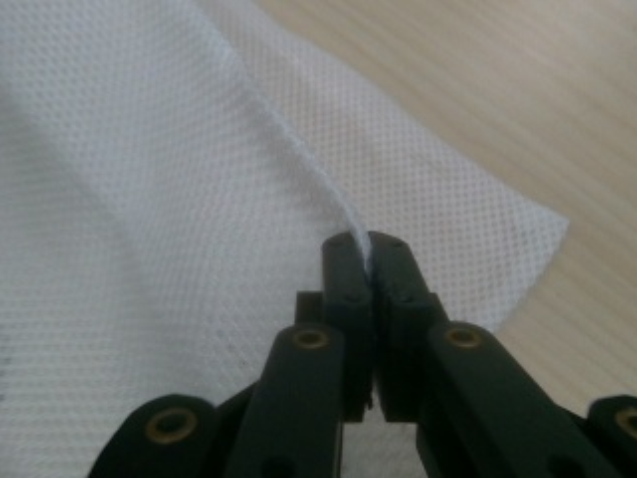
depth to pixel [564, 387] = 17 cm
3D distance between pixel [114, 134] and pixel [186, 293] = 7 cm
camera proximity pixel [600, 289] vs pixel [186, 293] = Pixel [186, 293]
